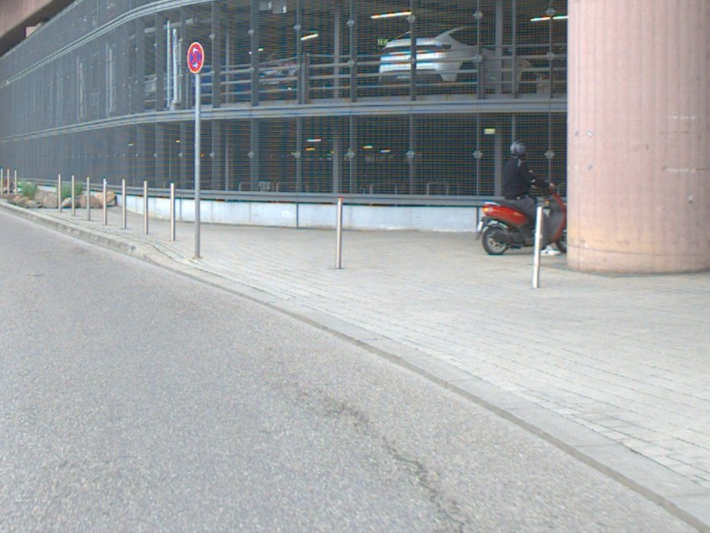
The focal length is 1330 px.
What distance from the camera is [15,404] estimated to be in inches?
328

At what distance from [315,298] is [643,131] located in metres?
5.32

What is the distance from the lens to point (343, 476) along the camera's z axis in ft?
21.3

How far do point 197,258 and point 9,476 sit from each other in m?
12.5

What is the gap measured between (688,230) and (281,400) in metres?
9.91

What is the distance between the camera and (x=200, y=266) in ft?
59.1

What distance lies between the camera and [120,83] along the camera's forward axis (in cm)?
3601

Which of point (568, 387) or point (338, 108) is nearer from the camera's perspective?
point (568, 387)

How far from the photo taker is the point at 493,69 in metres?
29.2

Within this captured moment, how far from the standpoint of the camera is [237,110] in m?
29.6

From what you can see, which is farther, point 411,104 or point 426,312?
point 411,104

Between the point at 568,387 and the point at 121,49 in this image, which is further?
the point at 121,49

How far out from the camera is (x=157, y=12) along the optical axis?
3241 cm

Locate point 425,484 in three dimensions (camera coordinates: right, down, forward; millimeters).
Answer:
(324, 967, 6329)

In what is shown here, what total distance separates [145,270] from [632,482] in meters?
12.3

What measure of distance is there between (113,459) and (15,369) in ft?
10.5

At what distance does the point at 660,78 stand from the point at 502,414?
32.4ft

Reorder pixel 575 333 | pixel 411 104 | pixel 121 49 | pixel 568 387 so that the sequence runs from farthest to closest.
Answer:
pixel 121 49
pixel 411 104
pixel 575 333
pixel 568 387

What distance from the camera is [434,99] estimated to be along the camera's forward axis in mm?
26696

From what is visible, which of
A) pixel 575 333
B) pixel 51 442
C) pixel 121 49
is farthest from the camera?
pixel 121 49

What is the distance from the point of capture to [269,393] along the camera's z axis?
8.56 m

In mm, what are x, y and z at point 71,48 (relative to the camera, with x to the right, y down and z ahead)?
(-9472, -6912, 43611)

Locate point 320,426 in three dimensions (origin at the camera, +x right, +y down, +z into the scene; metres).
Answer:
(-0.20, 0.86, 7.63)
